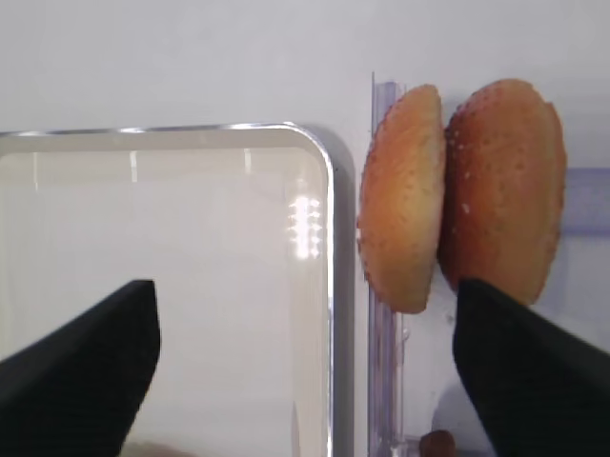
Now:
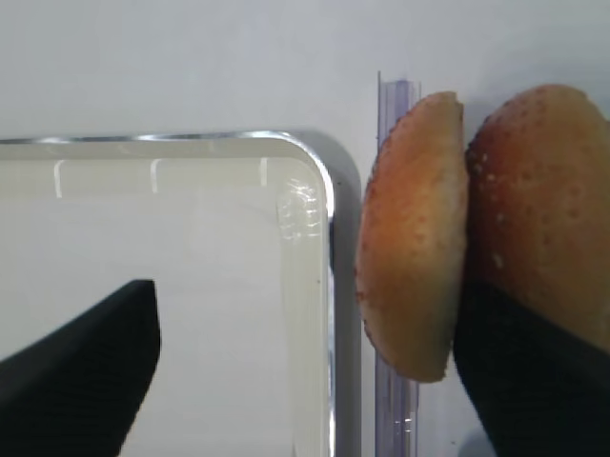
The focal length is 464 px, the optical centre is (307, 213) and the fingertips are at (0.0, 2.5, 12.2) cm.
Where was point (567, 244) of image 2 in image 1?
[516, 189]
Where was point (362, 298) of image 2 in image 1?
[363, 242]
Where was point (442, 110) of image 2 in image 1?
[426, 95]
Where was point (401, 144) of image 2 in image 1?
[395, 120]
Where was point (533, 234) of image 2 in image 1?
[491, 184]
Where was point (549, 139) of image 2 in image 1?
[503, 114]
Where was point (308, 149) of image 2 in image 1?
[312, 137]
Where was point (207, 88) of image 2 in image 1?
[219, 86]
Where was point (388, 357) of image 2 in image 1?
[383, 290]
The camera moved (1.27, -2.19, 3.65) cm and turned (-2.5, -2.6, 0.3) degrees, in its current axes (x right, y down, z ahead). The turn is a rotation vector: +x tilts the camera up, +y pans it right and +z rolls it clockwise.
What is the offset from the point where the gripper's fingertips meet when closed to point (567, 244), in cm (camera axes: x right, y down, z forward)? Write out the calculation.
Same point in image 1: (516, 189)
Lens distortion: small
Without the rotation = (516, 189) rotated by (2.5, 2.6, -0.3) degrees = (542, 167)
Disparity in y = 167 - 244 = -77 px
Pixels from centre = 167 - 213 = -46 px
Depth = (focal length * move down - pixels from centre * move ahead) / disparity = (464 * (-2.19) - (-46) * 3.65) / (-77) = (-1016.16 - (-167.9)) / (-77) = -848.26 / (-77) = 11.0 cm
Right of the camera = (x - centre x) * depth / focal length = (567 - 307) * 11.0 / 464 = 6.2 cm
Down from the camera = (y - centre y) * depth / focal length = (244 - 213) * 11.0 / 464 = 0.7 cm
Offset = (right, down, depth) - fingertips = (6.2, 0.7, 11.0) - (0.0, 2.5, 12.2) = (6.2, -1.8, -1.2) cm
Would closing now pinch that exact spot? no
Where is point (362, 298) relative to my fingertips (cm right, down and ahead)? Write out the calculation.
Same point in image 1: (363, 242)
Lens distortion: small
Without the rotation = (363, 242) rotated by (2.5, 2.6, -0.3) degrees = (384, 221)
Disparity in y = 221 - 298 = -77 px
Pixels from centre = 221 - 213 = 8 px
Depth = (focal length * move down - pixels from centre * move ahead) / disparity = (464 * (-2.19) - 8 * 3.65) / (-77) = (-1016.16 - 29.2) / (-77) = -1045.36 / (-77) = 13.6 cm
Right of the camera = (x - centre x) * depth / focal length = (362 - 307) * 13.6 / 464 = 1.6 cm
Down from the camera = (y - centre y) * depth / focal length = (298 - 213) * 13.6 / 464 = 2.5 cm
Offset = (right, down, depth) - fingertips = (1.6, 2.5, 13.6) - (0.0, 2.5, 12.2) = (1.6, 0.0, 1.4) cm
Would closing now pinch that exact spot? maybe
